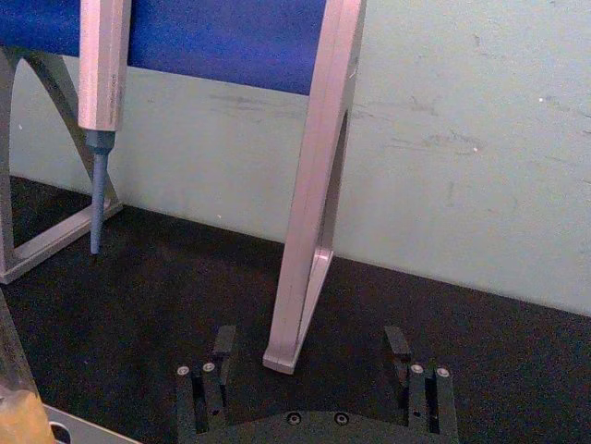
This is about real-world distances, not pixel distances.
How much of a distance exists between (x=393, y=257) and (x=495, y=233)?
0.108 m

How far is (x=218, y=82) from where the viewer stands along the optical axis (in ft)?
1.251

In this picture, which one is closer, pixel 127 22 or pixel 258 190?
pixel 127 22

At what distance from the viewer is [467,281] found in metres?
0.408

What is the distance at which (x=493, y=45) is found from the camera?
0.990ft

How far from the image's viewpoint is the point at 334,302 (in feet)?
1.203

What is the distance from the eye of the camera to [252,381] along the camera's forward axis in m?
0.284

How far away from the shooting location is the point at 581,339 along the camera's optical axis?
354mm

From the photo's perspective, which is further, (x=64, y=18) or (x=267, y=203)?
(x=267, y=203)

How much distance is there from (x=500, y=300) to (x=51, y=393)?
424 mm

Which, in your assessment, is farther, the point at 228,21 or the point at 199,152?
the point at 199,152

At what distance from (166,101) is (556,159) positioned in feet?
1.304

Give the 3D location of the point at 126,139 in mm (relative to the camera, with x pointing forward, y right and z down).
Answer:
(442, -203, -101)

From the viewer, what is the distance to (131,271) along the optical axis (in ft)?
1.236

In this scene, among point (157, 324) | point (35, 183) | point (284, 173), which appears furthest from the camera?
point (35, 183)

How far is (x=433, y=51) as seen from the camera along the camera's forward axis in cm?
31.4

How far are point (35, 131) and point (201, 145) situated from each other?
9.75 inches

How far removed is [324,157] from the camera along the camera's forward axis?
0.781 feet

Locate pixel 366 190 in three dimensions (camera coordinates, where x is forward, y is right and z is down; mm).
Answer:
(389, 78, -34)

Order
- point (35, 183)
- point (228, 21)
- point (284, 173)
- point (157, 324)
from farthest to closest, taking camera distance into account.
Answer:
point (35, 183), point (284, 173), point (157, 324), point (228, 21)

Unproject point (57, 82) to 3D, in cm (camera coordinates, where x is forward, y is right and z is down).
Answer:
(34.6, -22.6, -13.4)

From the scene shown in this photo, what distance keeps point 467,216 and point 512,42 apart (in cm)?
16.3

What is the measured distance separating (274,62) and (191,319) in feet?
0.751
